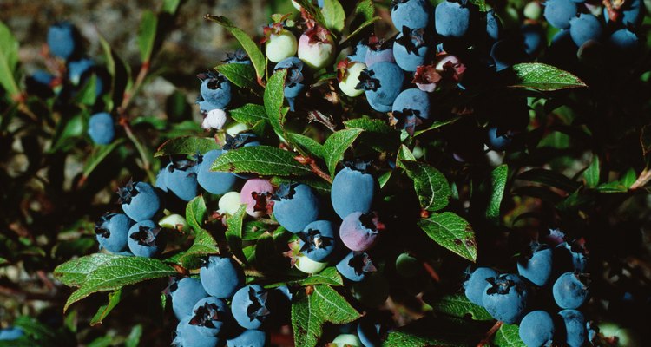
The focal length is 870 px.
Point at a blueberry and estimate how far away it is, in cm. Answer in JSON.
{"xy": [352, 189], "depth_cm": 17.1}
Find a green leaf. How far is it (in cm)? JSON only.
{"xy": [119, 275], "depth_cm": 18.3}
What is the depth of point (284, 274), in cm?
19.1
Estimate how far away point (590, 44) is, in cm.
21.2
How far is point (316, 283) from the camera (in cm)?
18.3
